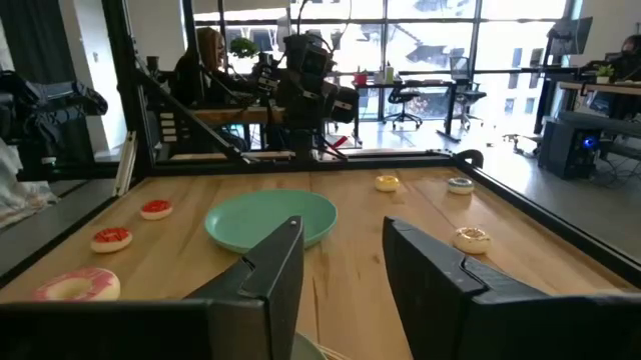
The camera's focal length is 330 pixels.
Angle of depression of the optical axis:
21 degrees
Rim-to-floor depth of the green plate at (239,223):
0.020 metres
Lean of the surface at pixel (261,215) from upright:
85 degrees
